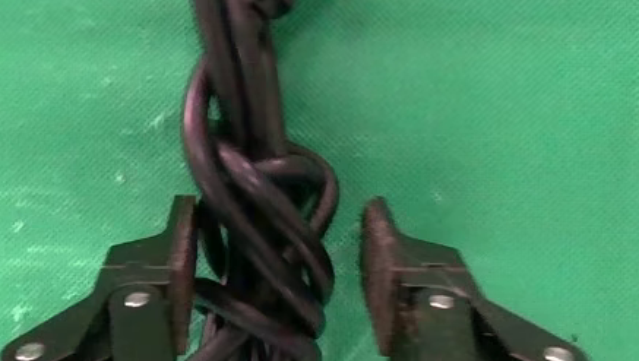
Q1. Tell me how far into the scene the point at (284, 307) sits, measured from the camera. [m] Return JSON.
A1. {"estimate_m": 0.168}

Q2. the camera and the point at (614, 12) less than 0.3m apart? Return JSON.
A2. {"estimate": true}

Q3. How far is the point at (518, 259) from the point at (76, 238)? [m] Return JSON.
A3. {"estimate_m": 0.140}

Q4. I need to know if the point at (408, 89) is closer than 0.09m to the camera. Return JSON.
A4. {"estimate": false}

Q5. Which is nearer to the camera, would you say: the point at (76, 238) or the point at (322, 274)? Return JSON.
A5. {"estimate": "point at (322, 274)"}

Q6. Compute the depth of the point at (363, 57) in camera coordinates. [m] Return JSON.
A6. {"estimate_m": 0.200}

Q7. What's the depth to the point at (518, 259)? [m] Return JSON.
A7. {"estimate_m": 0.205}

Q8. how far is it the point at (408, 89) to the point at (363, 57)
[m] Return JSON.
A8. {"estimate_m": 0.017}

